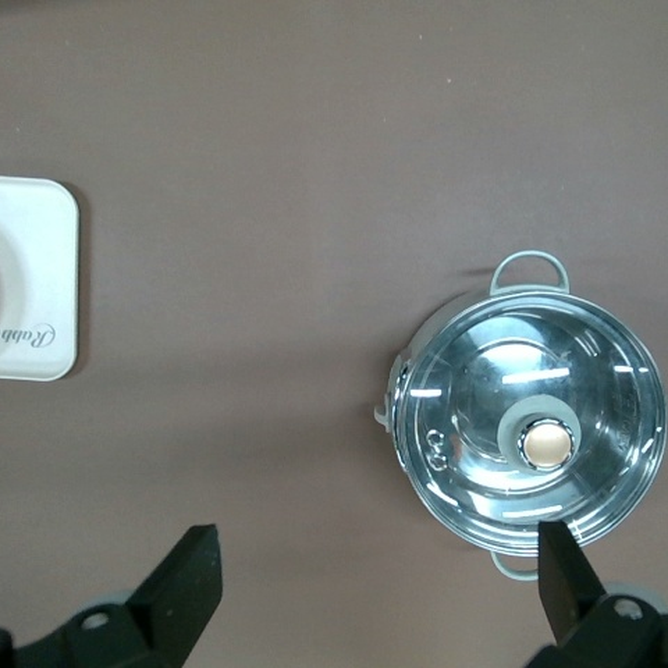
Prompt: The pot located at <530, 418>, left or right of the fingertips, and how much?
Response: 10.6 centimetres right

Prompt: Approach-axis distance from fingertips to the pot located at <530, 418>, please.
Response: 26.6 centimetres

